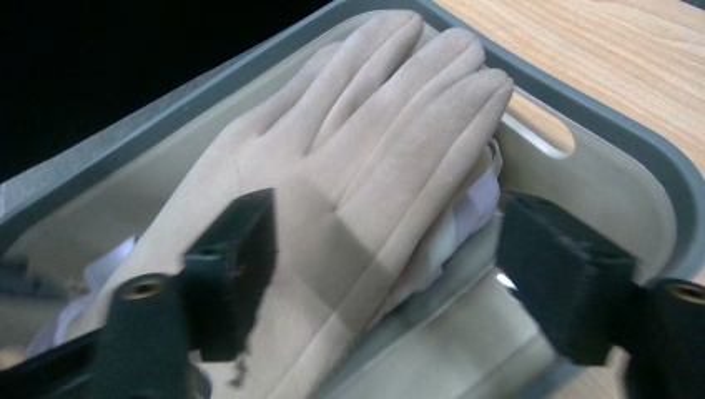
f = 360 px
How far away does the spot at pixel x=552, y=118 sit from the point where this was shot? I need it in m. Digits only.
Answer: 0.164
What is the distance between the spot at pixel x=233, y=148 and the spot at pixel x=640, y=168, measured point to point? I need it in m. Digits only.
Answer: 0.140
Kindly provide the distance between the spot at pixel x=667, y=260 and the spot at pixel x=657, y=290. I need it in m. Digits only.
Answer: 0.062
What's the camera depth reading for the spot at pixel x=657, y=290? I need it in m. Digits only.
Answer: 0.065
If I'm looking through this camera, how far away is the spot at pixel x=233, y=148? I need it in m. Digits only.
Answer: 0.119
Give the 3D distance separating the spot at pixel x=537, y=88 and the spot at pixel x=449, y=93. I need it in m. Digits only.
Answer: 0.070
